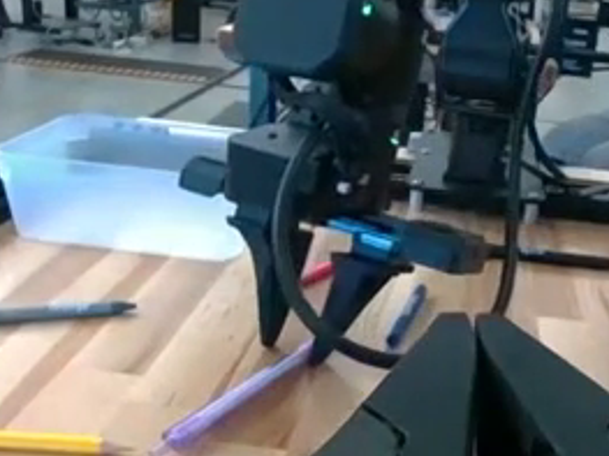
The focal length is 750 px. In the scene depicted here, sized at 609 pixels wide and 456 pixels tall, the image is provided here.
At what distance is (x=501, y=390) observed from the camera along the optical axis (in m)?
0.08

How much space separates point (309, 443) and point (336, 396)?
4.2 centimetres

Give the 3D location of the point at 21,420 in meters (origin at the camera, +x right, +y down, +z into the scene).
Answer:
(-0.136, 0.094, 0.392)

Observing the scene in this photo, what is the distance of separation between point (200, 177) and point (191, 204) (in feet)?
0.33

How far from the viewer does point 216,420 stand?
0.39 meters

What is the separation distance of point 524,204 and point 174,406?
15.79 inches

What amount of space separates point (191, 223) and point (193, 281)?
4.9 cm

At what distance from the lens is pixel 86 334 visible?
469 millimetres

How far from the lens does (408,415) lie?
7.2 centimetres

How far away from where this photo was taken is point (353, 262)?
442mm

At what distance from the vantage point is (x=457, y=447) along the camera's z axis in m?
0.07

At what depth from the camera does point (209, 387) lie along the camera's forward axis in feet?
1.38

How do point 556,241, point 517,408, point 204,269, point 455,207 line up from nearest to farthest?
point 517,408, point 204,269, point 556,241, point 455,207

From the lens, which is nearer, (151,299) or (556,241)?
(151,299)

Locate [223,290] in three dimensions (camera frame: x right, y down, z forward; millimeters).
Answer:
(-53, 43, 530)

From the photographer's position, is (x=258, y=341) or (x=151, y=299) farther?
(x=151, y=299)

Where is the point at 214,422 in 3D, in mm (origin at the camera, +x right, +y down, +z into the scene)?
(-44, 98, 391)

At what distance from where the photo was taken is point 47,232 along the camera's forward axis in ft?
1.94

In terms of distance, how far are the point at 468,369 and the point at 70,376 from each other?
1.245 ft

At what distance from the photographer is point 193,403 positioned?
0.41 metres

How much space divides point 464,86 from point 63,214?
0.35m

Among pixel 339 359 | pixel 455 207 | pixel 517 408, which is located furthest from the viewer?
pixel 455 207

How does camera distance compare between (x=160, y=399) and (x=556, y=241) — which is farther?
(x=556, y=241)
